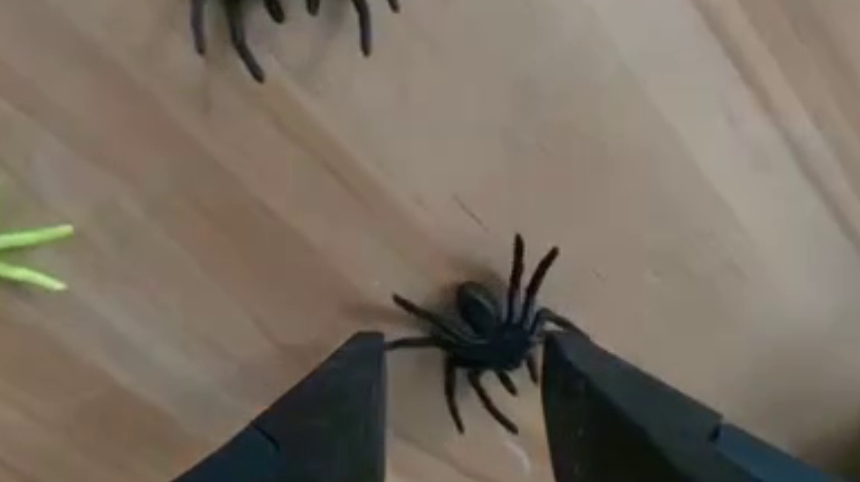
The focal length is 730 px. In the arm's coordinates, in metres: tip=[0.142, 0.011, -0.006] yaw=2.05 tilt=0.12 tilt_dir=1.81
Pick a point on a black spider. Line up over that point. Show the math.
Black spider: pixel (488, 331)
Going straight down, the gripper lands at: (463, 331)
Gap right in the picture: about 0.003 m
Gap up in the picture: about 0.000 m
Picture right, in the arm's axes = (cos(yaw), sin(yaw)) = (cos(2.05), sin(2.05)) = (-0.461, 0.887)
Picture up, in the arm's axes = (-sin(yaw), cos(yaw)) = (-0.887, -0.461)
Move = gap right * picture right + gap up * picture up = 0.003 * (-0.461, 0.887) + 0.000 * (-0.887, -0.461) = (-0.001, 0.003) m
Target = tip + move = (0.142, 0.011) + (-0.001, 0.003) = (0.141, 0.014) m
Length of the move = sqrt((-0.001)^2 + 0.003^2) = 0.003 m
Lined up before the move (within 0.02 m)? 0.003 < 0.02, so yes
